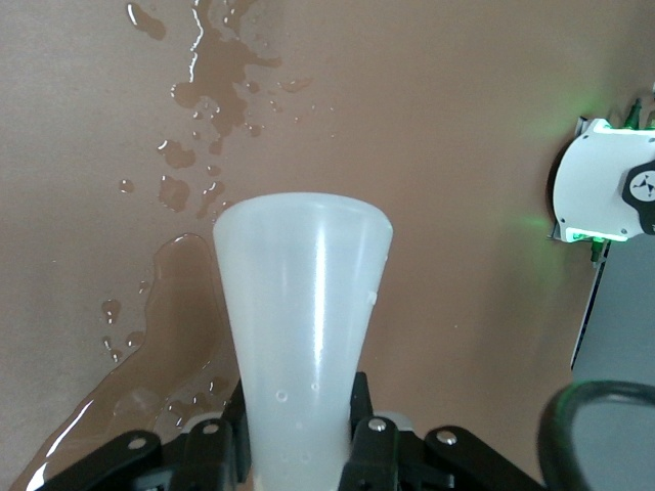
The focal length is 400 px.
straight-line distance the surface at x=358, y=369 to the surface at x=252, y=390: 35.9cm
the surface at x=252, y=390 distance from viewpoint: 12.7cm
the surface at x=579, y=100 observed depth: 57.1cm
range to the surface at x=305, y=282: 12.1cm
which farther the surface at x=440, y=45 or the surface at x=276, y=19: The surface at x=440, y=45
